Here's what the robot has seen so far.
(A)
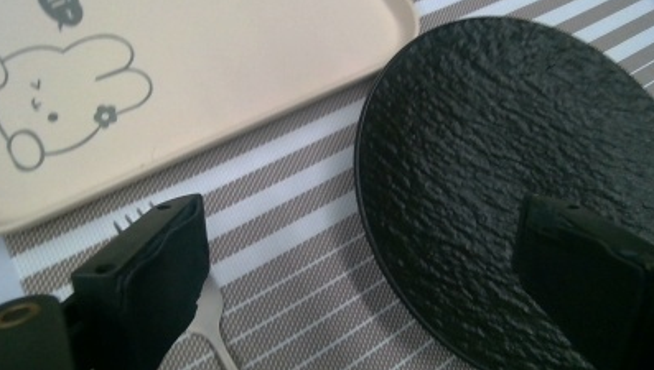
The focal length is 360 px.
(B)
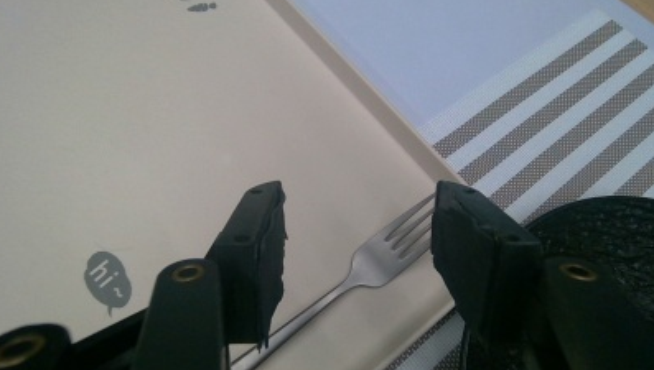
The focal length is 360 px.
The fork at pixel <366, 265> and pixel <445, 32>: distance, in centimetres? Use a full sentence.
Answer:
The 3D distance between the fork at pixel <366, 265> and pixel <445, 32> comes to 18.5 cm.
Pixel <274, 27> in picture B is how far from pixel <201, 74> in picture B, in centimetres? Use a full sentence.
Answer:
In the real scene, pixel <201, 74> in picture B and pixel <274, 27> in picture B are separated by 6.2 cm, point to point.
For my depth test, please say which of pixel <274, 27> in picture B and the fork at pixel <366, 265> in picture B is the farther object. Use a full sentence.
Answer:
Of pixel <274, 27> in picture B and the fork at pixel <366, 265> in picture B, the one sitting further away is pixel <274, 27> in picture B.
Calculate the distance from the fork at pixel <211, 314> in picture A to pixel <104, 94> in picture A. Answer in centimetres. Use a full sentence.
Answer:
Measured in 3D, the distance from the fork at pixel <211, 314> in picture A to pixel <104, 94> in picture A is 12.4 cm.
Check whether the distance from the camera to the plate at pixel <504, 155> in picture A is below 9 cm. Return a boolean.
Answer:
False
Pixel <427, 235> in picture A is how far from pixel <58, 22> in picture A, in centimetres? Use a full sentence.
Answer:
Measured in 3D, the distance from pixel <58, 22> in picture A to pixel <427, 235> in picture A is 22.5 cm.
